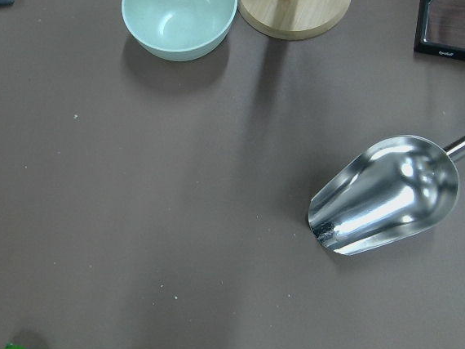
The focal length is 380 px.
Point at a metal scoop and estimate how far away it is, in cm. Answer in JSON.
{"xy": [400, 186], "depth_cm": 38.6}
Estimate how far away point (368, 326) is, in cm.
37.8
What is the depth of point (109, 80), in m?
0.479
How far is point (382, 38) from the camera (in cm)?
47.0
